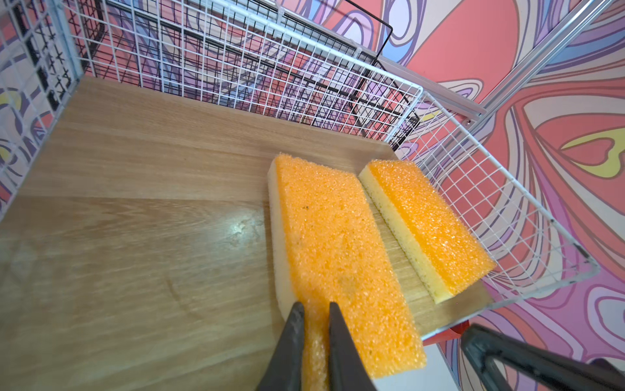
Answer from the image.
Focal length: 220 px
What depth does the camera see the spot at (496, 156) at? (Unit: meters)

0.575

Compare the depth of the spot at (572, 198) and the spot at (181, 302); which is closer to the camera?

spot at (181, 302)

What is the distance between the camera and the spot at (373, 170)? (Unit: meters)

0.195

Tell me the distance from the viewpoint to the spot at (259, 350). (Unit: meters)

0.096

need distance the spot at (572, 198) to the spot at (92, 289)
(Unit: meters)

0.725

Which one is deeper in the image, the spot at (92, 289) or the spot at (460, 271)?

spot at (460, 271)

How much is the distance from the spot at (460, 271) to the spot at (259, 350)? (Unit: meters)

0.142

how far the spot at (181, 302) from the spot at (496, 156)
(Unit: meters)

0.731

